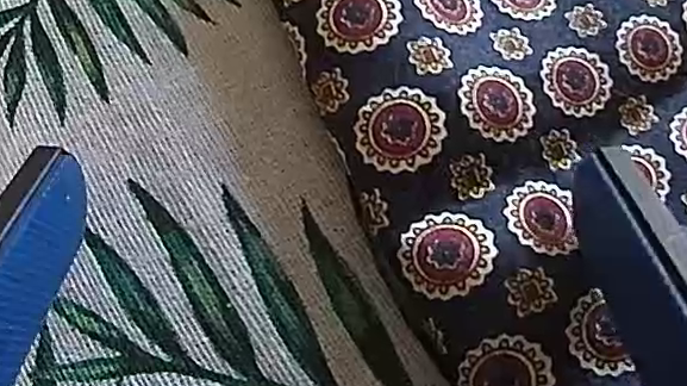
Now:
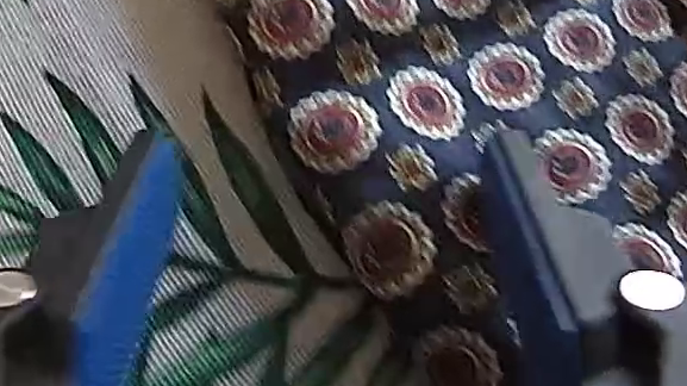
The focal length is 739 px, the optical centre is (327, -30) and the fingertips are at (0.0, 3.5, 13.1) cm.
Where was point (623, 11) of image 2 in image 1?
out of view
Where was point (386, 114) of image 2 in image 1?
[502, 234]
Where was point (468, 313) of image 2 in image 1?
out of view
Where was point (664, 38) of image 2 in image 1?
out of view
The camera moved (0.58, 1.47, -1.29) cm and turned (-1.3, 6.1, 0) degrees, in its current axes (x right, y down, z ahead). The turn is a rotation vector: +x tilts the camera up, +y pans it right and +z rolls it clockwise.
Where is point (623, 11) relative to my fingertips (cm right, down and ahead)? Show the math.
In image 1: out of view, so can't triangulate
Depth by eye: about 15.6 cm
Right of the camera: about 6.6 cm
Down from the camera: about 0.9 cm
Offset = (right, down, depth) - fingertips = (6.6, 0.9, 15.6) - (0.0, 3.5, 13.1) = (6.6, -2.6, 2.5) cm
Is that point where the fingertips would close? no
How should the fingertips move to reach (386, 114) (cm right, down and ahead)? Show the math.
In image 1: (502, 234)
Lens distortion: too large to triangulate
Depth by eye: about 12.6 cm
Right of the camera = (x - centre x) * depth / focal length = (386 - 327) * 12.6 / 739 = 1.0 cm
Down from the camera = (y - centre y) * depth / focal length = (114 - (-30)) * 12.6 / 739 = 2.5 cm
Offset = (right, down, depth) - fingertips = (1.0, 2.5, 12.6) - (0.0, 3.5, 13.1) = (1.0, -1.0, -0.5) cm
Is that point where the fingertips would close? maybe
